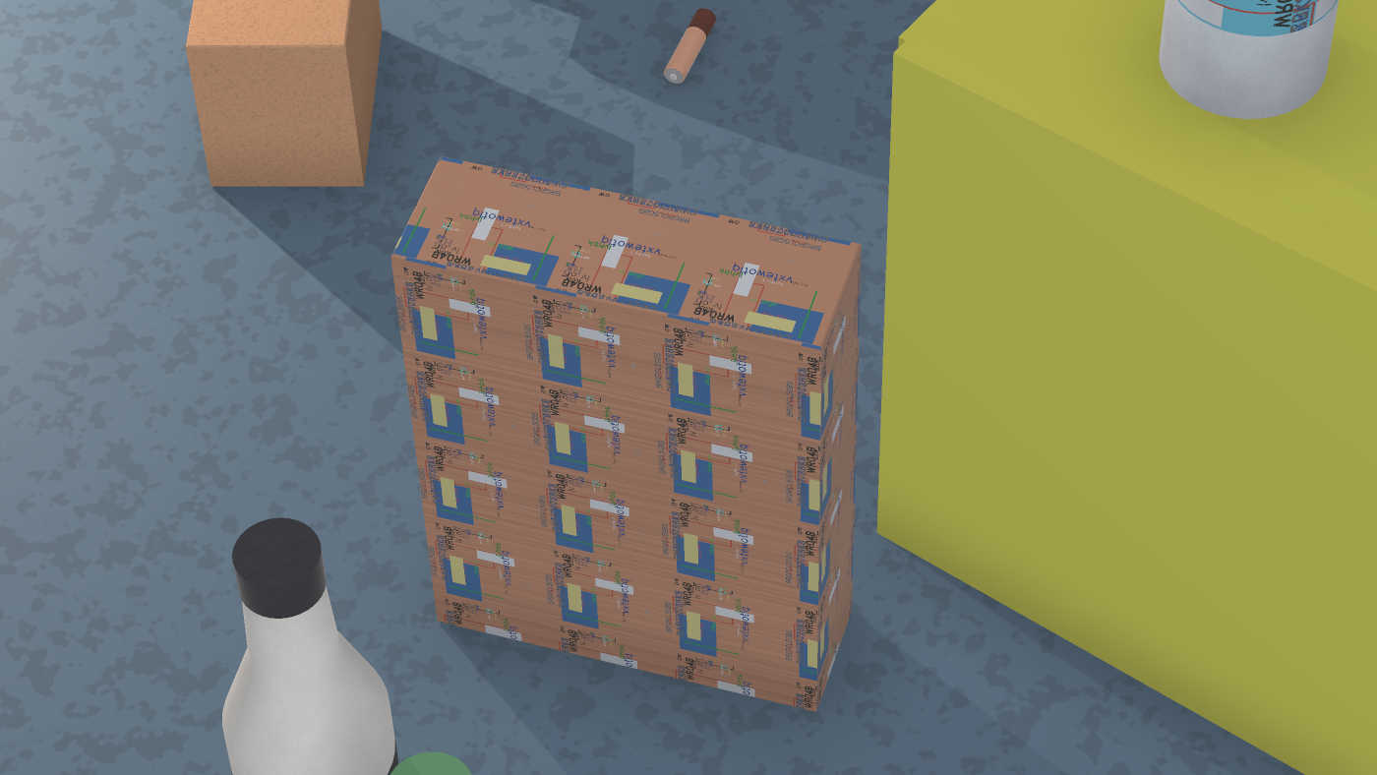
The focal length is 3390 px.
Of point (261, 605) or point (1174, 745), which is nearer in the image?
point (261, 605)

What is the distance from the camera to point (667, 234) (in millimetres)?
1245

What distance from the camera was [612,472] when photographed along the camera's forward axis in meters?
1.299

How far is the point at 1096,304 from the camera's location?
1.245 metres

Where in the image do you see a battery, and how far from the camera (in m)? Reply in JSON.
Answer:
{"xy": [689, 45], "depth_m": 1.619}

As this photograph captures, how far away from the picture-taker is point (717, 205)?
61.59 inches

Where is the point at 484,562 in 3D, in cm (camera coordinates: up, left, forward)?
(-7.0, 8.2, 136.9)

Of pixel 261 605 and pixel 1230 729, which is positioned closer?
pixel 261 605

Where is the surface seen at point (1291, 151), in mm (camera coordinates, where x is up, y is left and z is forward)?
(83, -211, 1189)

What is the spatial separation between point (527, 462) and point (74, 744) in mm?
229

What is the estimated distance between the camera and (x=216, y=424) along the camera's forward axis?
1.484 metres

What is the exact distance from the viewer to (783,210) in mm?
1561

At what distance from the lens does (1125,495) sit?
1309 millimetres

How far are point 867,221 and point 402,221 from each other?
21.3cm

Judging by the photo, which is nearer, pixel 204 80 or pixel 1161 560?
pixel 1161 560

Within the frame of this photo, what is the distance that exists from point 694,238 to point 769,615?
6.85 inches

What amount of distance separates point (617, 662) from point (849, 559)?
0.106 meters

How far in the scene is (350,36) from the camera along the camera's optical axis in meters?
1.526
